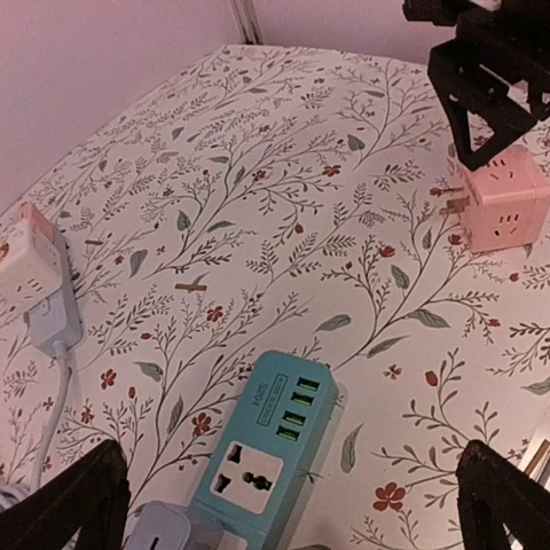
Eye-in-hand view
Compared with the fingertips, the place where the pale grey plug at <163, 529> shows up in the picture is lower.
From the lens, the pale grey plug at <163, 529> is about 14.4 centimeters away.
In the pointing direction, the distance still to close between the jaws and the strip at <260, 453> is 7.6 centimeters.
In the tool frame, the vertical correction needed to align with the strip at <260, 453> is 8.9 centimeters down.
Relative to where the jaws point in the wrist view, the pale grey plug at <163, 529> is 8.2 centimeters down.
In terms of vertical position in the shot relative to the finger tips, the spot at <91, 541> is further down.
